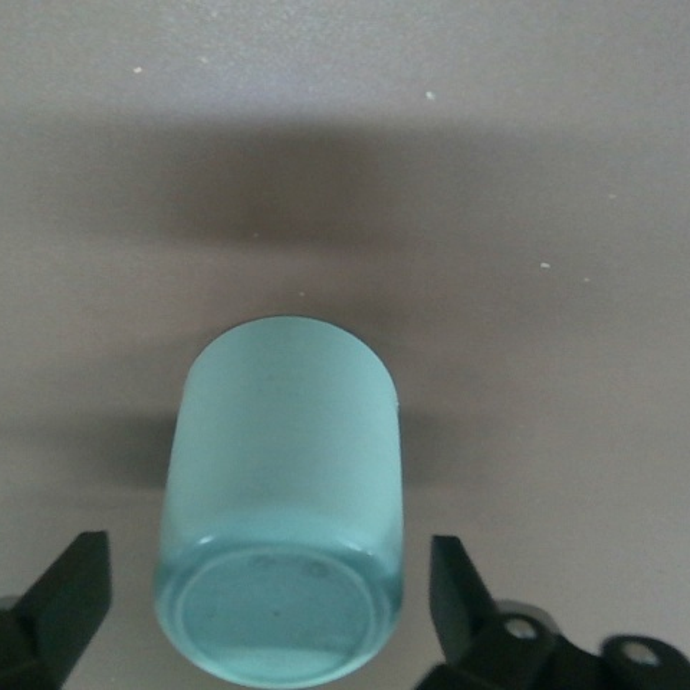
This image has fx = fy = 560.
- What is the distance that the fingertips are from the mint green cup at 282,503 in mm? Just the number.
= 56
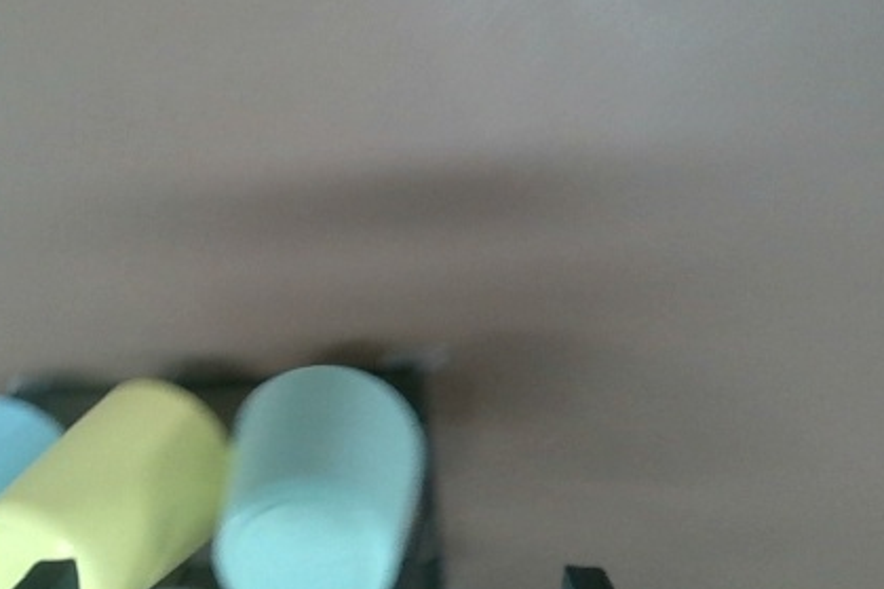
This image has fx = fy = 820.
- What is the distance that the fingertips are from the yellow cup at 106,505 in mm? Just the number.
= 162
